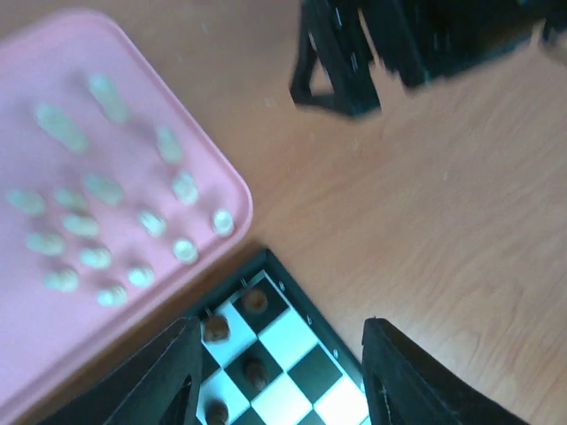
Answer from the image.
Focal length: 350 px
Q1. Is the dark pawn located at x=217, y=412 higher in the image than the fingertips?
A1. No.

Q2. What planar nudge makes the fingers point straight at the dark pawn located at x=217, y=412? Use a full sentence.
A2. In the plane perpendicular to the gripper's axis, the tool must move to align with the dark pawn located at x=217, y=412 by 1.7 in left and 5.7 in down.

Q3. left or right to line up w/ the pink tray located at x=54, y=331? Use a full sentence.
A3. The side of the gripper that the pink tray is on is the left.

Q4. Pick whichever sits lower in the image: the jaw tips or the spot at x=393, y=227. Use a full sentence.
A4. In the image, the jaw tips appear lower than the spot at x=393, y=227.

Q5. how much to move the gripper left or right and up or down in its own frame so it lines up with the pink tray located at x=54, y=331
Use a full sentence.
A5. Aligning the claw with the pink tray located at x=54, y=331 in the end effector's frame takes 6.2 in left and 4.0 in down.

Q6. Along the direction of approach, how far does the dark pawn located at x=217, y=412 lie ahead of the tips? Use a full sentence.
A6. Measured along the approach axis, the fingertips are short of the dark pawn located at x=217, y=412 by 3.2 in.

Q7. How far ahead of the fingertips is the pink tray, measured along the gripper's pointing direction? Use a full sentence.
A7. The gripper's remaining advance to be level with the pink tray is 4.3 in.

